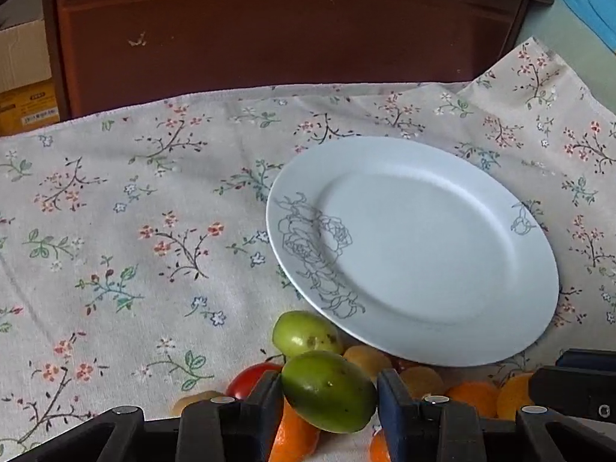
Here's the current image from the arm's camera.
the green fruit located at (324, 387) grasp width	3.3cm
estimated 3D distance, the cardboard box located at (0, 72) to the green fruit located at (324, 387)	47.1cm
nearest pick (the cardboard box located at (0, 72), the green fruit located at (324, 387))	the green fruit
